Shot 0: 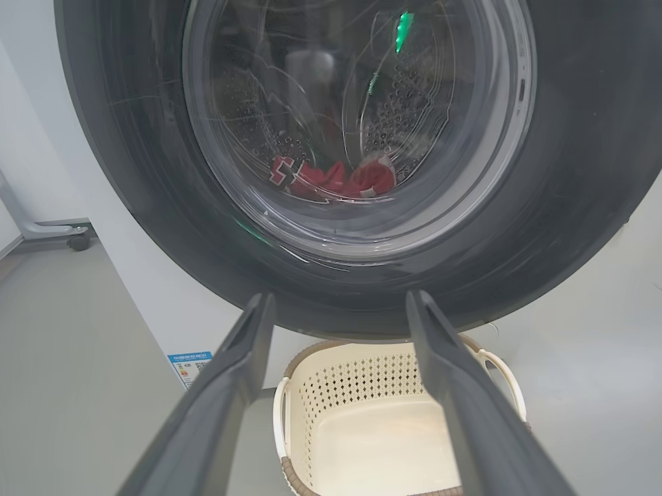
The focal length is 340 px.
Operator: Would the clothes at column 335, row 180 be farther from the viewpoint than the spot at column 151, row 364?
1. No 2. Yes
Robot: 1.
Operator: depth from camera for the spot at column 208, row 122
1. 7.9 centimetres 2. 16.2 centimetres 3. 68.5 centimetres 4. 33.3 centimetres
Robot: 4.
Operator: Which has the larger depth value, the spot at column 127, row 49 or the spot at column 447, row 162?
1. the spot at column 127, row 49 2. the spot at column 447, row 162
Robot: 2.
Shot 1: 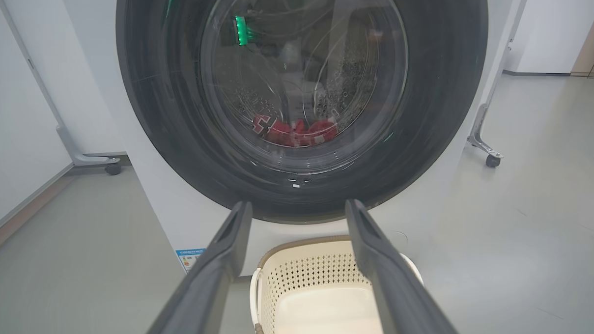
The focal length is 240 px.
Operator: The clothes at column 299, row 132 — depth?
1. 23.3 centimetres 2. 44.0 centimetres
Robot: 2.
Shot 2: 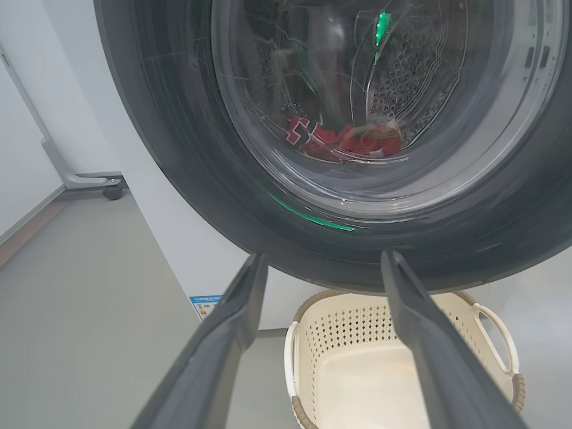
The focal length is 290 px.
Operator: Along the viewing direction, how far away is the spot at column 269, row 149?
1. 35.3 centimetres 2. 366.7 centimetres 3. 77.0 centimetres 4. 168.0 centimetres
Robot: 1.
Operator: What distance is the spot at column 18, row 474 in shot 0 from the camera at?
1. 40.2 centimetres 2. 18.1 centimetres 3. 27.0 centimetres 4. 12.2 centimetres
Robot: 1.
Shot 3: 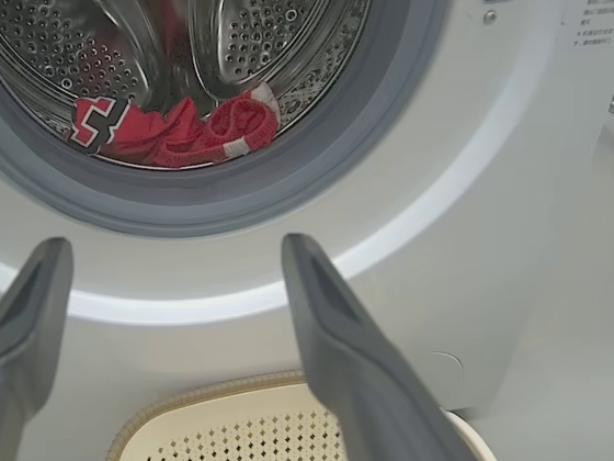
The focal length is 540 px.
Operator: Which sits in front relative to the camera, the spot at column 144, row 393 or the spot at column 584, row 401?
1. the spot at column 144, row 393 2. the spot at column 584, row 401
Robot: 1.
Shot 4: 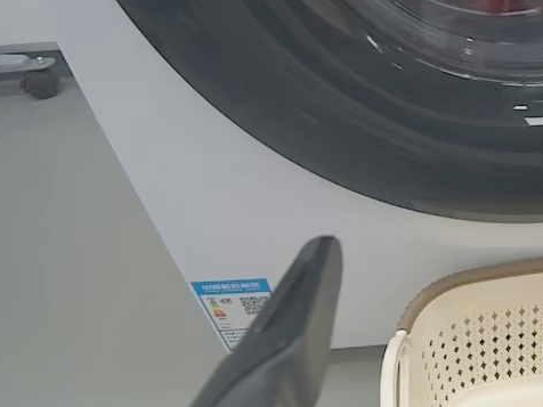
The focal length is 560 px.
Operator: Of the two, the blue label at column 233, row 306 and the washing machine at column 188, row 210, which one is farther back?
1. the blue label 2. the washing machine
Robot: 1.
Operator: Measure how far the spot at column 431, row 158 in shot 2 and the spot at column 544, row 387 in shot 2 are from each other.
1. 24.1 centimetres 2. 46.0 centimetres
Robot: 2.
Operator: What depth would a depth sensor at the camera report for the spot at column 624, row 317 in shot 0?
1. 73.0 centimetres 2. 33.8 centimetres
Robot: 1.
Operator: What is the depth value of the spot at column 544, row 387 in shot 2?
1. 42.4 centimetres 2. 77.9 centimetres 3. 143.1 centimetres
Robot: 1.
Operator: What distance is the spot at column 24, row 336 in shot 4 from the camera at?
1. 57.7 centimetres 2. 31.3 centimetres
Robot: 1.
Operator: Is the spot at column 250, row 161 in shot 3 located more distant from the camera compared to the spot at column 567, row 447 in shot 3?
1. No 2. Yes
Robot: 1.
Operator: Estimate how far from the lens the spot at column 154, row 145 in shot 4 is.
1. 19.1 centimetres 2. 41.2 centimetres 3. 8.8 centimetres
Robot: 2.
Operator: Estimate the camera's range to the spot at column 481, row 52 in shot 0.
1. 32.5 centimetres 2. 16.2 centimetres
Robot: 1.
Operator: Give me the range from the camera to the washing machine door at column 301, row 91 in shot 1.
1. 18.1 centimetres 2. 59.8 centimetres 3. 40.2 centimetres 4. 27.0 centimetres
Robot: 3.
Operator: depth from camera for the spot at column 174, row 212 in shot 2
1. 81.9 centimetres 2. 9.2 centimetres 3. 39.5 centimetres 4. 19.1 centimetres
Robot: 3.
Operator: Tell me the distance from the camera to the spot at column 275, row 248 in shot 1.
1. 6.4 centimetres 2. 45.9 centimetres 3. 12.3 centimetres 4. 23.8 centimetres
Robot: 2.
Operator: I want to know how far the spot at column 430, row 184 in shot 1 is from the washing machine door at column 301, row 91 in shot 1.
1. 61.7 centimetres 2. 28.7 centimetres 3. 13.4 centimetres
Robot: 2.
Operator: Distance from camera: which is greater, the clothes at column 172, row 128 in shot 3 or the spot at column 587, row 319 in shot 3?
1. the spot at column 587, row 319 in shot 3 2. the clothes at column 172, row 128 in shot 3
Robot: 1.
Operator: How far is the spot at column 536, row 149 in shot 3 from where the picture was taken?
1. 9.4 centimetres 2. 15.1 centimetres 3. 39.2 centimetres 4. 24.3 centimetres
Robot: 3.
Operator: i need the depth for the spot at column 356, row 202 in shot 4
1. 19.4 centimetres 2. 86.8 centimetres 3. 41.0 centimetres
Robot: 3.
